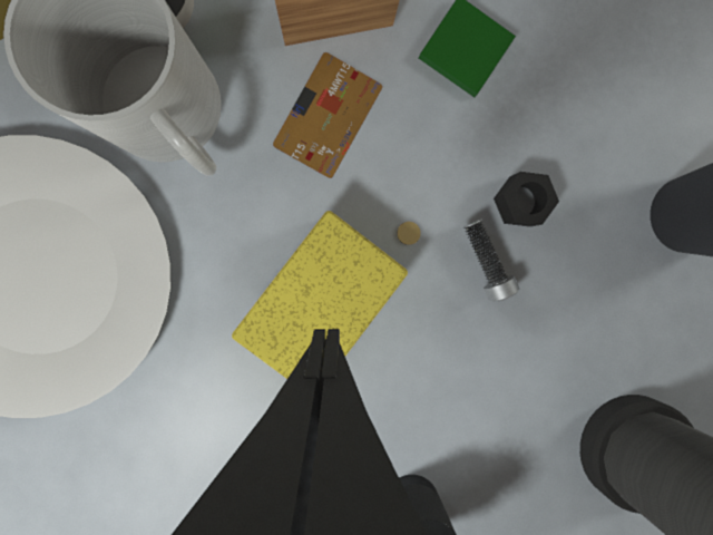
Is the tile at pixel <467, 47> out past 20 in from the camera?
No
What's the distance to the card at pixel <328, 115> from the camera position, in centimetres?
Roughly 32.5 cm
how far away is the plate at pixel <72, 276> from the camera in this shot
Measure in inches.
Roughly 12.3 in
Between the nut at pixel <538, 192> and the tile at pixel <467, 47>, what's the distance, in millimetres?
Roughly 127 mm
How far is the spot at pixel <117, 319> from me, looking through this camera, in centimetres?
Roughly 31.1 cm
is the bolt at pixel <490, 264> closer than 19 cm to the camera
No
